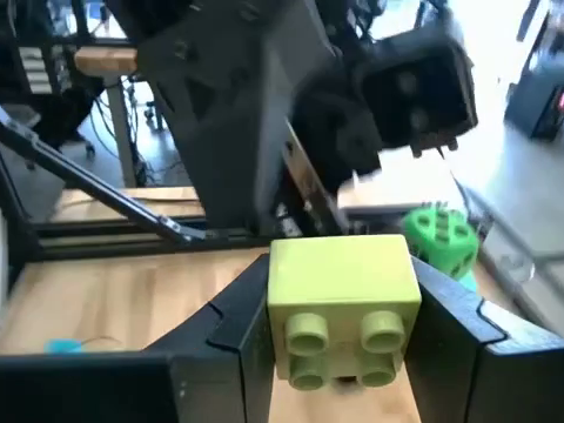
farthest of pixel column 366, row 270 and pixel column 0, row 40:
Pixel column 0, row 40
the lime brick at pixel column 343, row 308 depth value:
7.5 centimeters
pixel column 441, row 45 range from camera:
15.1 centimeters
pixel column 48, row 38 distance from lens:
146.8 centimeters
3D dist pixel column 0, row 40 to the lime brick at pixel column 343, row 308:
186.6 centimeters
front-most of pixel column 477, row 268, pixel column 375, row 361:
Pixel column 375, row 361
